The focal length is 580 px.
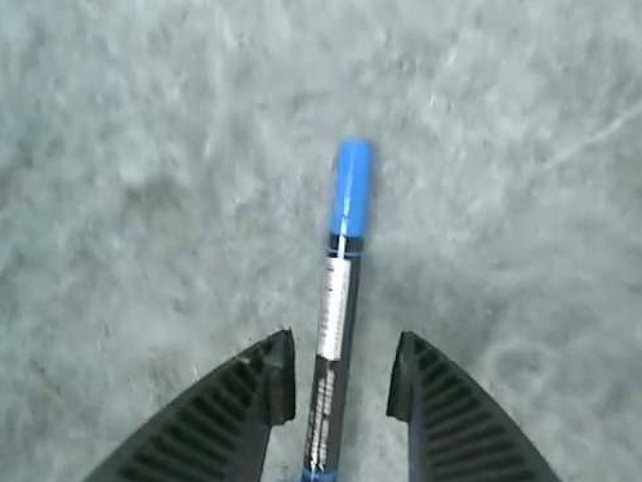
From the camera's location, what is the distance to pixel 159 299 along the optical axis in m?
0.169

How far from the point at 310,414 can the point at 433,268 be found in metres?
0.055

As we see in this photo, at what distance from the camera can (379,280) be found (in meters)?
0.168

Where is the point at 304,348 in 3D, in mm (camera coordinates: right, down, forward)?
(-5, 32, 171)

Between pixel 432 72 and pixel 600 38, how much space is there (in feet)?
0.154

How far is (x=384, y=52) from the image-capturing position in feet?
0.522

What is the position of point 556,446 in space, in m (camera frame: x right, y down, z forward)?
(0.073, 0.064, 0.176)

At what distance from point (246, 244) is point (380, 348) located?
5.0cm

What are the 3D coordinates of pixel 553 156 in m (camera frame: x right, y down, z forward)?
(0.066, -0.024, 0.163)

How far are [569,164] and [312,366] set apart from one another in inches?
3.72

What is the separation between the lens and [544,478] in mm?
87

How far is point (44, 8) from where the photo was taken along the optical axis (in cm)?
15.9

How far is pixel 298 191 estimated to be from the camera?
164 millimetres

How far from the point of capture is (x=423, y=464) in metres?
0.091

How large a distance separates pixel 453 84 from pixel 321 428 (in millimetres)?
103

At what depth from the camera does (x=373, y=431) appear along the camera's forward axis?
175 millimetres

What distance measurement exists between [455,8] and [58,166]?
0.380 ft

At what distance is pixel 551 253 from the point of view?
16.7 centimetres
